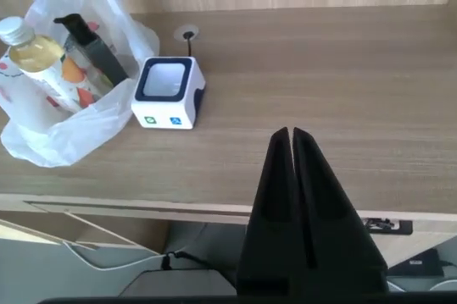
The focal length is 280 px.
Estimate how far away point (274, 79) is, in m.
0.516
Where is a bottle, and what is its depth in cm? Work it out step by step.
Location: (40, 58)
Endpoints: (30, 78), (61, 47)
Span in pixels = √((61 − 30)² + (78 − 47)²) = 44 px
Physical span ≈ 6.8 cm
Distance from the camera = focal length × physical span / span in pixels = 280 × 6.8 / 44 = 43.3 cm
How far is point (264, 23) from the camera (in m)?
0.609
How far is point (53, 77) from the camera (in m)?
0.427
